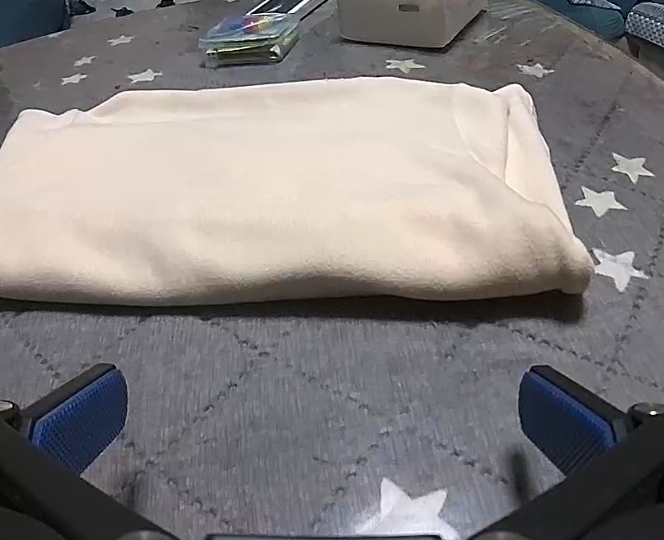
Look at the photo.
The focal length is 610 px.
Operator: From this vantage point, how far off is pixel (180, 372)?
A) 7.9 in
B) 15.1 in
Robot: A
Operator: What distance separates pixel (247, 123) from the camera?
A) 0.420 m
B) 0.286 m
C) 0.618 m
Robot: B
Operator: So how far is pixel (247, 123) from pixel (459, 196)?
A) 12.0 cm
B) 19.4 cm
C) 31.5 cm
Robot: A
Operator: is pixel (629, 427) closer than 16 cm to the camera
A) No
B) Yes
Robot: B
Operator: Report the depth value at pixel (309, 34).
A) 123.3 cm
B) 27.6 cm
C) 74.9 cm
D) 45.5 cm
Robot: D
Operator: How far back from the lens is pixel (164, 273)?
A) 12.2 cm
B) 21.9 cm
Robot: B
